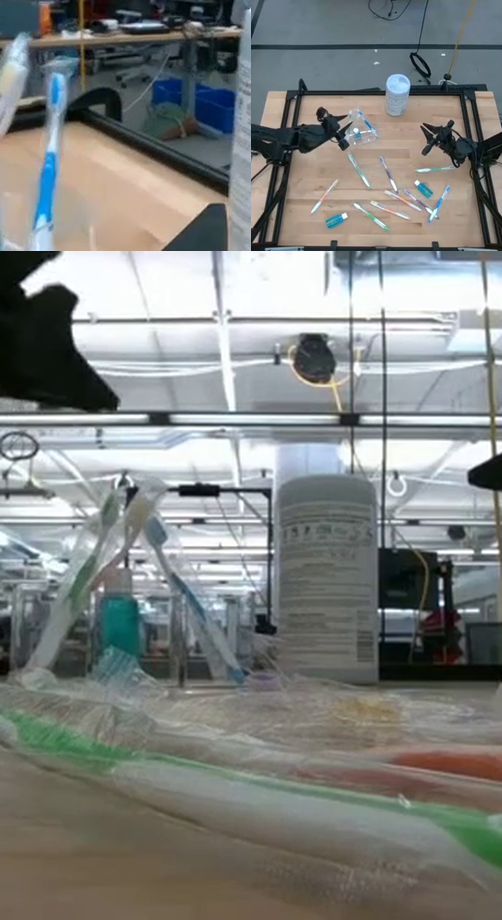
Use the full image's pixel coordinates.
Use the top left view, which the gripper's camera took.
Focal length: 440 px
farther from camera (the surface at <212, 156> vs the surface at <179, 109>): The surface at <179, 109>
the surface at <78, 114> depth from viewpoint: 0.8 metres
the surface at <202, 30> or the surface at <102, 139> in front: The surface at <102, 139>
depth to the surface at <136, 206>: 0.5 metres
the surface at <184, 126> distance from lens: 3.2 metres
